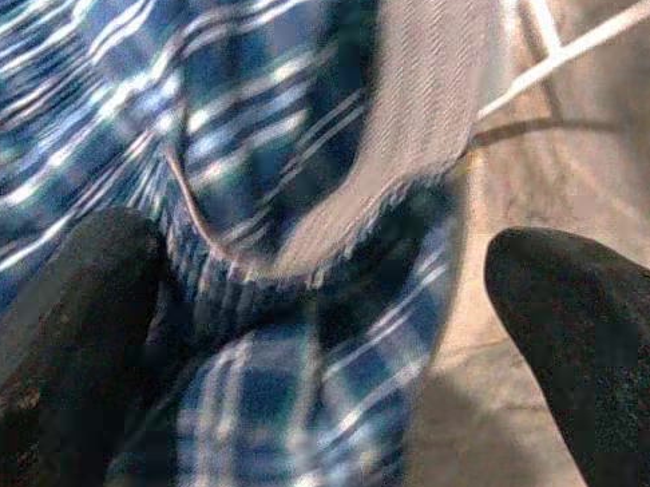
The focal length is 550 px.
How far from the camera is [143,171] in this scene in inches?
3.82

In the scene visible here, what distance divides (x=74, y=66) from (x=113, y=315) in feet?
0.220

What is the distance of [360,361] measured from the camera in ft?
0.292

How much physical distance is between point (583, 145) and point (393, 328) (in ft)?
3.170

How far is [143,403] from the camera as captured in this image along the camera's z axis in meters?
0.085

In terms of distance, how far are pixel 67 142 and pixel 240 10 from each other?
0.144 ft

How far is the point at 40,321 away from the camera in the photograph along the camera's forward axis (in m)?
0.062

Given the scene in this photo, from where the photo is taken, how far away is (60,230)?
101 millimetres

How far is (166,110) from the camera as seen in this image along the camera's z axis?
9.2 cm

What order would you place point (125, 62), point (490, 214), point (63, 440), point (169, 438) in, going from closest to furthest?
point (63, 440)
point (169, 438)
point (125, 62)
point (490, 214)

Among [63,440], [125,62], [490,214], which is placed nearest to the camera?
[63,440]

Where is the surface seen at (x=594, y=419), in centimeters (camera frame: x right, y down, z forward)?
(3.5, 2.3, 7.3)

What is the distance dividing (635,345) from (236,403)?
54mm

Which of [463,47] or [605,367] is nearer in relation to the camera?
[605,367]

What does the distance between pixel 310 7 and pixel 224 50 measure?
17 mm

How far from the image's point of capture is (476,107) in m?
0.103

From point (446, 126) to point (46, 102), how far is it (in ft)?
0.265

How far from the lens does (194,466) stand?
0.260 ft

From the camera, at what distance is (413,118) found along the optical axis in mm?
98

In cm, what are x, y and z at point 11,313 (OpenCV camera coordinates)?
(-3.8, 0.9, 6.5)

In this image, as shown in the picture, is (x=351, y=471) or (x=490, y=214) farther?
(x=490, y=214)

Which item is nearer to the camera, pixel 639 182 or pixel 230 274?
pixel 230 274

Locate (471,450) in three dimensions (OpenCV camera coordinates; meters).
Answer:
(0.197, 0.278, 0.756)
